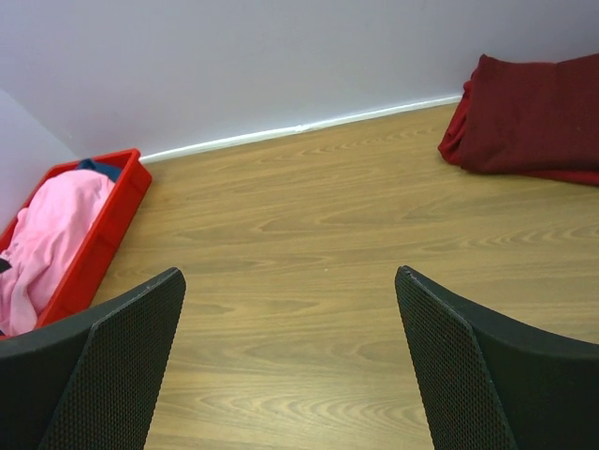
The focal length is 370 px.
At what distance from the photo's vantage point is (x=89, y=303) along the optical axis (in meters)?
0.675

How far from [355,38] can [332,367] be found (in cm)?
52.1

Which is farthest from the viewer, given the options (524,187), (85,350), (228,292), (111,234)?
(111,234)

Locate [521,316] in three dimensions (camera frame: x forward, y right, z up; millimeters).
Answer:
(415, 251, -102)

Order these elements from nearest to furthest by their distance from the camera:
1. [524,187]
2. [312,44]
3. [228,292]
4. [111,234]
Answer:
[524,187], [228,292], [312,44], [111,234]

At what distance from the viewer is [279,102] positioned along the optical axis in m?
0.743

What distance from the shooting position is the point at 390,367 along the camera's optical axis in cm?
43.3

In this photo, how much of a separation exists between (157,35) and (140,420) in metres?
0.716

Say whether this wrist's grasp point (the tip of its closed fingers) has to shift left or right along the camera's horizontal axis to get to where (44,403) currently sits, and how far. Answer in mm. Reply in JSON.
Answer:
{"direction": "left", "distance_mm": 44}

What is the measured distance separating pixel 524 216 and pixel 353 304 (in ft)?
0.843

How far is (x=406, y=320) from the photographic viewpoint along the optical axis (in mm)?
136

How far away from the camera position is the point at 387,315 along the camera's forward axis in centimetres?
47.1

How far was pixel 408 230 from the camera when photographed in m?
0.535

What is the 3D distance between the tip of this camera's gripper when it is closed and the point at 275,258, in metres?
0.443

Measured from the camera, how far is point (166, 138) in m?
0.871

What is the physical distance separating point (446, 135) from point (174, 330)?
566 mm

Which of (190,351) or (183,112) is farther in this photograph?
(183,112)

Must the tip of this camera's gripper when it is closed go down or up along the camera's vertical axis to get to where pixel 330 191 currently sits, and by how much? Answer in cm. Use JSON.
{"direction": "up", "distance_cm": 8.0}

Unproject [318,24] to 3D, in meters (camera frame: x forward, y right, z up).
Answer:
(0.606, 0.028, 0.335)

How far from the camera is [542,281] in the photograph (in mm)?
429

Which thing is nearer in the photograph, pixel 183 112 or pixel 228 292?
pixel 228 292

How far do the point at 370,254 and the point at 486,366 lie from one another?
18.09 inches

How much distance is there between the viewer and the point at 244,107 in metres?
0.764

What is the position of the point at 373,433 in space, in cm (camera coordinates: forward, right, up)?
(39.9, 7.9, -22.6)

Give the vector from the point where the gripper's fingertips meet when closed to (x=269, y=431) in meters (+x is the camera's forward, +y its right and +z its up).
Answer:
(0.289, -0.034, -0.226)

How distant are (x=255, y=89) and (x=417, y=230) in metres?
0.427

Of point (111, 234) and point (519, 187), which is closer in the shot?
point (519, 187)
